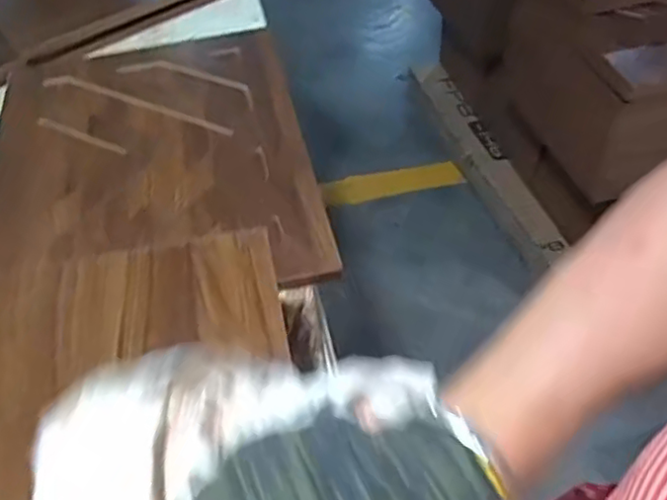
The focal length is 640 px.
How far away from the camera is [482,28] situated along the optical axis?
1799 millimetres

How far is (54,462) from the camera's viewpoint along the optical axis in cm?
32.1

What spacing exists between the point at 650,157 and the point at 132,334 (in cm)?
111.5

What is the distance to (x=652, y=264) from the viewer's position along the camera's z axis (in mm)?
293

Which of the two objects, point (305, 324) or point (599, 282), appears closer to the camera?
point (599, 282)

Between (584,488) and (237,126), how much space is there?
479 mm

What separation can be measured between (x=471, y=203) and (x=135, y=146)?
1408mm

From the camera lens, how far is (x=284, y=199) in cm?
61.6

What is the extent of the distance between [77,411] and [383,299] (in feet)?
4.598

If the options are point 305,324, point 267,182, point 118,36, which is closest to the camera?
point 305,324

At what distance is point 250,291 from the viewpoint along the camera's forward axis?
1.343 ft

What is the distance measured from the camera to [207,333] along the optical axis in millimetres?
388

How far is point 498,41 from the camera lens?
67.02 inches

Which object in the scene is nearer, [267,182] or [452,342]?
[267,182]

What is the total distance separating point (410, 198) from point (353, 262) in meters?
0.319

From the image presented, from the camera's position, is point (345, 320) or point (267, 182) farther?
point (345, 320)

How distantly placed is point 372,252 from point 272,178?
3.812 ft

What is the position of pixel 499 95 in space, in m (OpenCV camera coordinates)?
(0.460, -0.430, 1.798)

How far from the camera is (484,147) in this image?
2006 millimetres

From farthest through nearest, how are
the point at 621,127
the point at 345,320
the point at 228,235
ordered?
the point at 345,320, the point at 621,127, the point at 228,235

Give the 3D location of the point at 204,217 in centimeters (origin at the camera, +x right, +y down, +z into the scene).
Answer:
(-12.4, -3.1, 60.6)

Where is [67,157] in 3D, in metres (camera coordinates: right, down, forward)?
(-0.280, -0.097, 0.659)

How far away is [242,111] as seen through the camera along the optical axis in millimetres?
717
